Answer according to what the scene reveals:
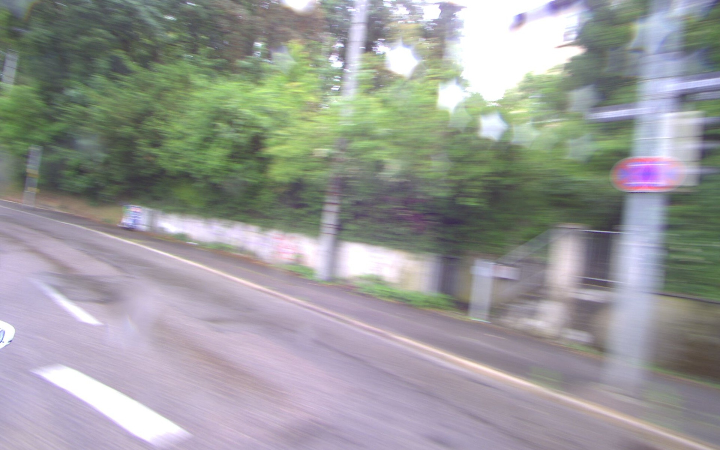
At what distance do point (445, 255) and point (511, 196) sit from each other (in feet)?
6.50

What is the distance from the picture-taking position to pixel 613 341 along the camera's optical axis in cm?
594

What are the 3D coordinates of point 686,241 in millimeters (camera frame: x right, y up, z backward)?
(4861, -88, -5539)

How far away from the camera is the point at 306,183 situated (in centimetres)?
1068

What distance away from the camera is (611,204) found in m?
8.88

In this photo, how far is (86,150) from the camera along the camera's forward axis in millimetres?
20671

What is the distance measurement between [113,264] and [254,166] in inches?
207

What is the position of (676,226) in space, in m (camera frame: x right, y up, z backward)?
(4.83, 0.13, -5.68)

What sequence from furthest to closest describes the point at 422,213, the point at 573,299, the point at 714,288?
the point at 422,213
the point at 573,299
the point at 714,288

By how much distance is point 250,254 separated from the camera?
12.8m

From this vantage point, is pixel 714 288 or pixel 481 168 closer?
pixel 714 288

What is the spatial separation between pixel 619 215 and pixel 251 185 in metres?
10.8

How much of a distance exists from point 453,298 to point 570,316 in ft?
10.2

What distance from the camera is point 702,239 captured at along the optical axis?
5346 mm

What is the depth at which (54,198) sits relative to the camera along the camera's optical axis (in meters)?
21.8

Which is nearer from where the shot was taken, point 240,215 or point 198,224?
point 240,215

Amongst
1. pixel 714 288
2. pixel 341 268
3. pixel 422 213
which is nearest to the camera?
pixel 714 288

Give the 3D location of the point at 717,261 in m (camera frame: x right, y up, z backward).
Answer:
(5.01, -0.36, -5.20)

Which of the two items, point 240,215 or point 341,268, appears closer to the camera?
point 341,268

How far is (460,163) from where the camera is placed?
8831 mm

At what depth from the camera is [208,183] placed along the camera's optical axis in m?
13.5

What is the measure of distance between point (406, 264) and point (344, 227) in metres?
2.29

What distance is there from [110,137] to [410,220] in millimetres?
13654
